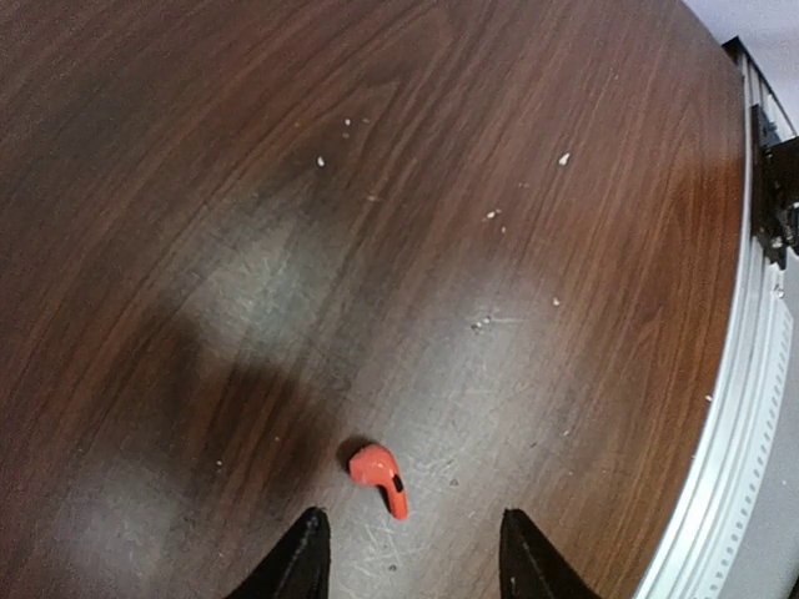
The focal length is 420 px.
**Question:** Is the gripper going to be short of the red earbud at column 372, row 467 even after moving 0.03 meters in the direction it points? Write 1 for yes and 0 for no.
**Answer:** 1

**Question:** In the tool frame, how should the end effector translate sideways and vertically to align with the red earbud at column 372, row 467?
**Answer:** In the gripper frame, pointing the fingers straight at the red earbud at column 372, row 467 calls for a shift of 0.015 meters to the left and 0.023 meters down.

